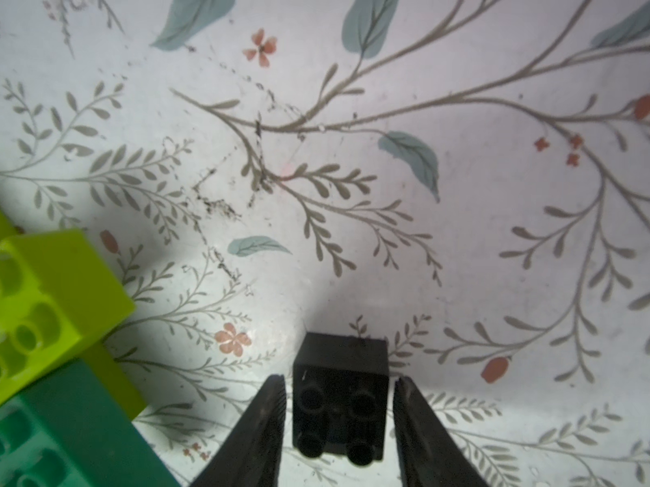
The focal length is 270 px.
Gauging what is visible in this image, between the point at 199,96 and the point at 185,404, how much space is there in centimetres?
12.0

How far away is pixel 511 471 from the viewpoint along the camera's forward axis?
0.349ft

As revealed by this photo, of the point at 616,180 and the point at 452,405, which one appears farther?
the point at 452,405

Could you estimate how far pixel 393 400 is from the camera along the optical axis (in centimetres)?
10.7

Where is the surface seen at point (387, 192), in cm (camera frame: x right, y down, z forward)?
(2.2, -1.7, 9.5)

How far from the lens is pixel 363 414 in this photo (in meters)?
0.086

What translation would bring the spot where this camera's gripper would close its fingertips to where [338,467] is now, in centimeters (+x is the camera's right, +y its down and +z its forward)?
(0.0, 4.1, 2.3)

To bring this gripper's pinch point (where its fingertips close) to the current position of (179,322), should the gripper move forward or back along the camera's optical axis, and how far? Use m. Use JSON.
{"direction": "forward", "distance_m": 0.023}

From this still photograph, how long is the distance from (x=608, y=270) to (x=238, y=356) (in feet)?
0.457

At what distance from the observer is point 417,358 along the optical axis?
10.4 centimetres

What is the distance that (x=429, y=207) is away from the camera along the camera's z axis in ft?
0.306

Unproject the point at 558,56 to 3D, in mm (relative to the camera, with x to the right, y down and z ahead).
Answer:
(72, -53, 78)

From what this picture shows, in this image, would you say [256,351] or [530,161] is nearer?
[530,161]

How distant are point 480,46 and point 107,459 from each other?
17.6 centimetres

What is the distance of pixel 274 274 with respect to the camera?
10.8 centimetres

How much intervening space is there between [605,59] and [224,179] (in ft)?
0.422

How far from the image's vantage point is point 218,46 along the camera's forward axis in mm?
95

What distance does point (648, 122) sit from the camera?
0.077m

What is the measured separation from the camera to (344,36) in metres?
0.088

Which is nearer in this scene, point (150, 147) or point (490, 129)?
point (490, 129)

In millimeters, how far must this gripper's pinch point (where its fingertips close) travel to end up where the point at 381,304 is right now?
32

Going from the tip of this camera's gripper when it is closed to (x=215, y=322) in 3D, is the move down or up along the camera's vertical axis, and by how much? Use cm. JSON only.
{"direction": "up", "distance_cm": 1.8}

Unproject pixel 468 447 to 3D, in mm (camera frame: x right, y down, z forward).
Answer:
(58, 76, 108)

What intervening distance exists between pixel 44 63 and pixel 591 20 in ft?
0.617

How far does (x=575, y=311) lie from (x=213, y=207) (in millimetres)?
136
